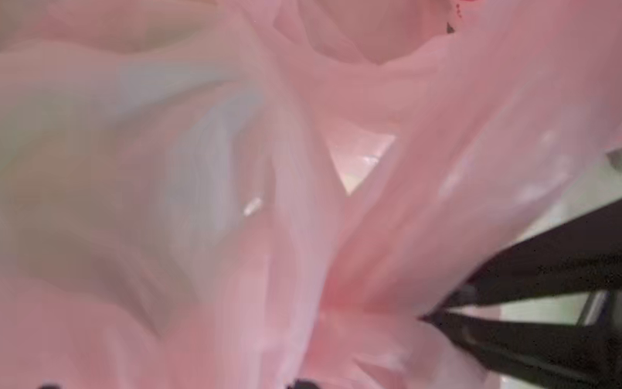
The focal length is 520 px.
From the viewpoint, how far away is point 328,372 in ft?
0.48

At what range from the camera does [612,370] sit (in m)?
0.18

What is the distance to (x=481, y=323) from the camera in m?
0.18

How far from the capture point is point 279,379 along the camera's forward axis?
0.423 feet

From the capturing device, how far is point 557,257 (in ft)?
0.52

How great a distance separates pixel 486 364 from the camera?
0.18 metres

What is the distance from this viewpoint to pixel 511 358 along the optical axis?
17.8cm

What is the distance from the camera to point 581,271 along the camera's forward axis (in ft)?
0.51
